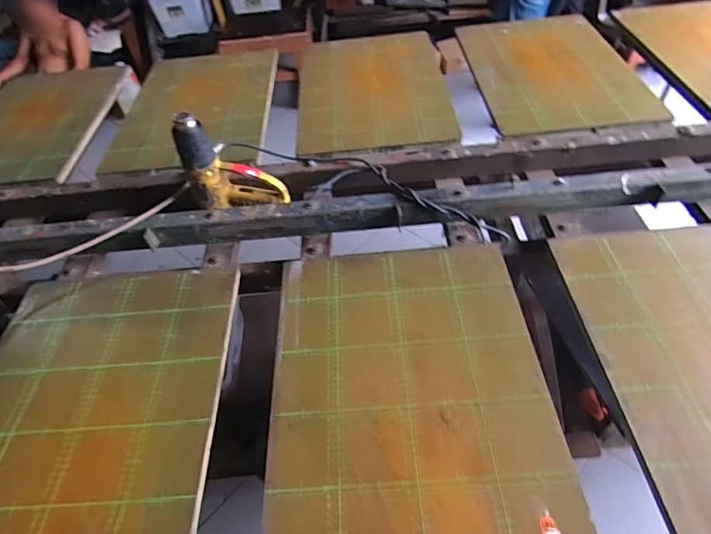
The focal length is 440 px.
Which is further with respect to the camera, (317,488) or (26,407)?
(26,407)

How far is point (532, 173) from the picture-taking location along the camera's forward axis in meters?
0.925

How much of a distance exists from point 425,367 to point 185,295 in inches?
17.28

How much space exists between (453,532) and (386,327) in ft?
0.981

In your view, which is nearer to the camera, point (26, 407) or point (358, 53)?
point (26, 407)

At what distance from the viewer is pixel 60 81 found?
1.375 metres

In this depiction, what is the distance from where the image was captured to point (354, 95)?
1.160 m

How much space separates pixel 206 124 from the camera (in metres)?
1.156

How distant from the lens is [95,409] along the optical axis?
66.1 cm

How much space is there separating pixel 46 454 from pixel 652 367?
0.860 meters

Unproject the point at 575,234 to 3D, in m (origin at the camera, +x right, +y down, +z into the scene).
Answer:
(0.405, -0.059, 0.814)

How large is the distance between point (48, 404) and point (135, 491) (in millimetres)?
204

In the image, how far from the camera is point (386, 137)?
1053mm

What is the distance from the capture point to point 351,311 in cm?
74.6

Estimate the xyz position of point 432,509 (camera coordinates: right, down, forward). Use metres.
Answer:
(0.095, 0.300, 0.547)

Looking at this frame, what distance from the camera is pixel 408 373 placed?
2.173 feet

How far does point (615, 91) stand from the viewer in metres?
1.080

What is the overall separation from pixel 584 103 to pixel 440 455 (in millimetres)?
962

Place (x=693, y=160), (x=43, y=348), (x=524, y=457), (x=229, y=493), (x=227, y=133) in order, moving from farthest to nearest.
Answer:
(x=229, y=493) → (x=227, y=133) → (x=693, y=160) → (x=43, y=348) → (x=524, y=457)

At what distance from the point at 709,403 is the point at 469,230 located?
1.417 ft

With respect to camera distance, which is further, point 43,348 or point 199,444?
point 43,348

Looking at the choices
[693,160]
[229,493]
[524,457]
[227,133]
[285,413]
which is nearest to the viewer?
[524,457]

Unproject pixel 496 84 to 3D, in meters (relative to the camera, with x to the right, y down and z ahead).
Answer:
(0.382, -0.494, 1.201)
